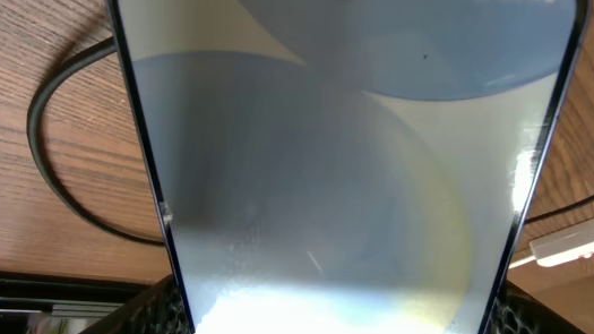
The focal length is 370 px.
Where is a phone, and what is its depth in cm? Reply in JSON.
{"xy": [346, 86], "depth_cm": 6.5}
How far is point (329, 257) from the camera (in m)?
0.081
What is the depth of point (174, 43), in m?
0.063
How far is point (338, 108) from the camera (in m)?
0.067
